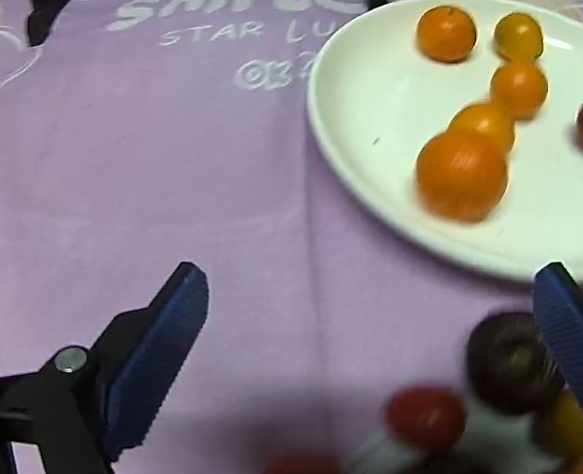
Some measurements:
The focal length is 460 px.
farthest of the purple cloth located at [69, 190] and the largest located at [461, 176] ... the purple cloth
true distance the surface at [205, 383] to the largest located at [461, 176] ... 15 centimeters
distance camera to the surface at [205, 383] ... 19 centimeters
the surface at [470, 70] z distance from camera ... 29 centimeters
